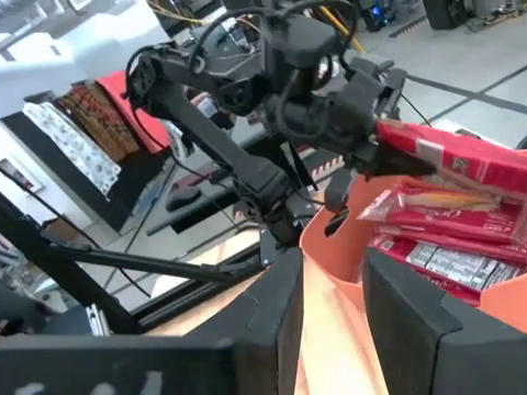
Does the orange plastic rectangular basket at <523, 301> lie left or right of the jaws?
right
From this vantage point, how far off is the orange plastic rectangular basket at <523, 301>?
around 27.8 centimetres
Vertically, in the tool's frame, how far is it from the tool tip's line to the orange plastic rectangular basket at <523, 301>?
down: 11.7 centimetres
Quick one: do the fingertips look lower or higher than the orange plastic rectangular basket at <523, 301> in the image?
higher
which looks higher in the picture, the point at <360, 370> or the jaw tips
the jaw tips
